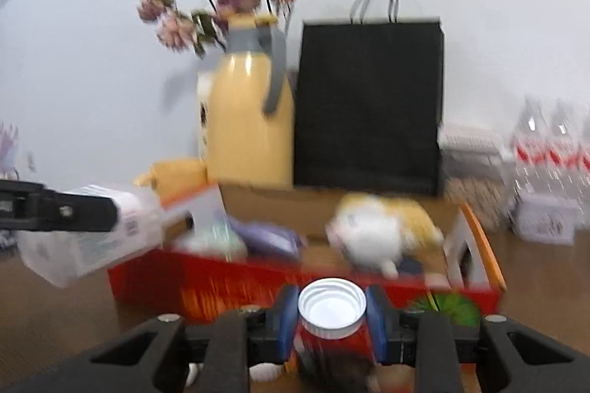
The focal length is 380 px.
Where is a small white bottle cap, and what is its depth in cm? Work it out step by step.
Position in the image: (331, 308)
Opposite edges: (328, 278), (337, 340)
Span in the image = sqrt((337 - 328)^2 + (340 - 278)^2) = 63 px
True span ≈ 2.1 cm
Depth = focal length * true span / span in the image = 380 * 2.1 / 63 = 12.7 cm
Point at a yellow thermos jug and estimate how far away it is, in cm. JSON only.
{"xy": [249, 123], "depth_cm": 52.6}
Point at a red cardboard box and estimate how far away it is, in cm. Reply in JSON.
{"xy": [239, 285], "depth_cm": 26.1}
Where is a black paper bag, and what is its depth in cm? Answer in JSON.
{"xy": [369, 108], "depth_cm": 60.4}
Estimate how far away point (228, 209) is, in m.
0.501
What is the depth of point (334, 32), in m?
0.601
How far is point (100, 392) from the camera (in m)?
0.052
